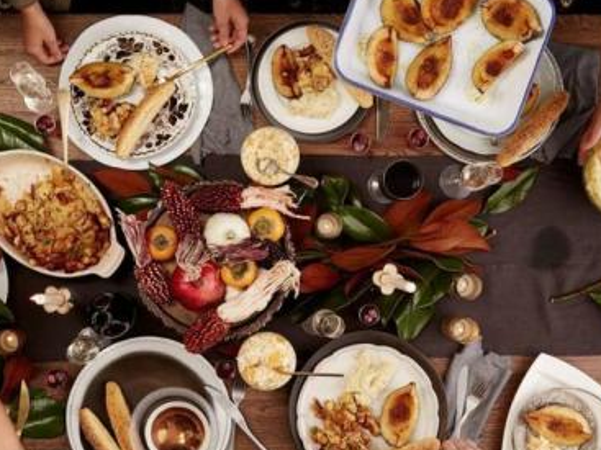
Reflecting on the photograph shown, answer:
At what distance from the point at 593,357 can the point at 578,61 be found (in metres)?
0.65

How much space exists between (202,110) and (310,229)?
1.13 feet

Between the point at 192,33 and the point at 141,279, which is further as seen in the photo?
the point at 192,33

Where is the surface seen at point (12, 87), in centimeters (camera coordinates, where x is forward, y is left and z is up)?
(153, 62, 30)

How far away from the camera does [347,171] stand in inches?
63.5

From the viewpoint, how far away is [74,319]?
1516mm

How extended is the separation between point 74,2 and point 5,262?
34.8 inches

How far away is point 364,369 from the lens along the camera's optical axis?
153 cm

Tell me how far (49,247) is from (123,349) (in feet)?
0.84

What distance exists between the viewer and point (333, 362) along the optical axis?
1.54 meters

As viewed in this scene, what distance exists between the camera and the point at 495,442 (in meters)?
1.62

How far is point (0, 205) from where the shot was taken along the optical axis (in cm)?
141

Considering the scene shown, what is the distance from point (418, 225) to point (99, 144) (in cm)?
70

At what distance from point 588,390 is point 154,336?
3.06 ft

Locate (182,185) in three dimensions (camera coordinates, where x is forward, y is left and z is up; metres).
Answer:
(1.46, 0.24, 0.08)

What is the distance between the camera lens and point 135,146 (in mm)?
1518

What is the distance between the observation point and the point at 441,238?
153 cm

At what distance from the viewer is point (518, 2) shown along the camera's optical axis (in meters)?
1.47

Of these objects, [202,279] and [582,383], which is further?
[582,383]

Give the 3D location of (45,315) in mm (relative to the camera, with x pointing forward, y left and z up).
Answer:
(1507, 539, -191)
